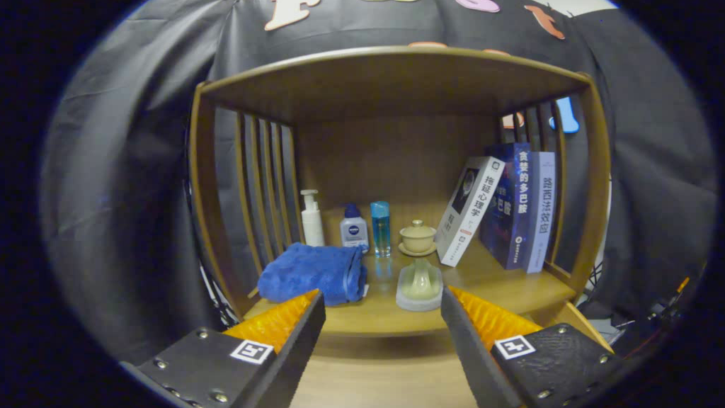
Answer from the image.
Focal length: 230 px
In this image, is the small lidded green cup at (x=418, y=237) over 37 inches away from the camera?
No.
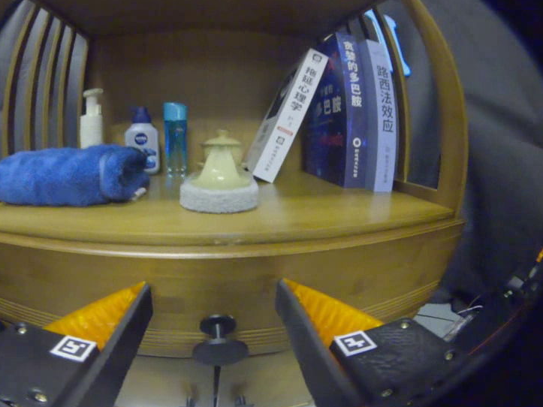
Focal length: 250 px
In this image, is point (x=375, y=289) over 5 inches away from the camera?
Yes.
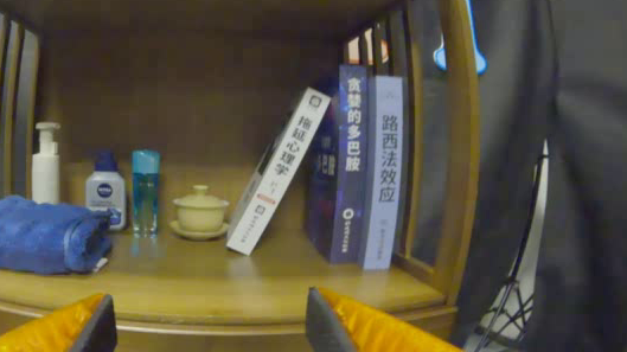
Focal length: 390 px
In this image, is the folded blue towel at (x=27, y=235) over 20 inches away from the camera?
No.
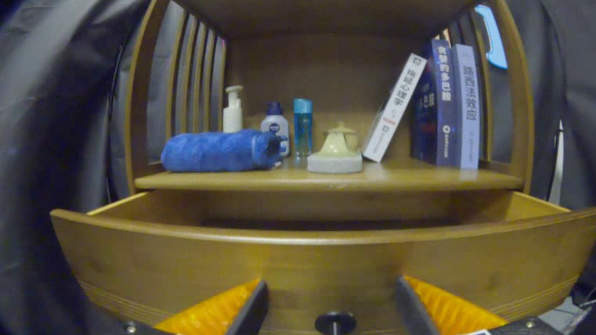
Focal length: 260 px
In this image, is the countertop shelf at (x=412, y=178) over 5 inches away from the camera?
Yes.
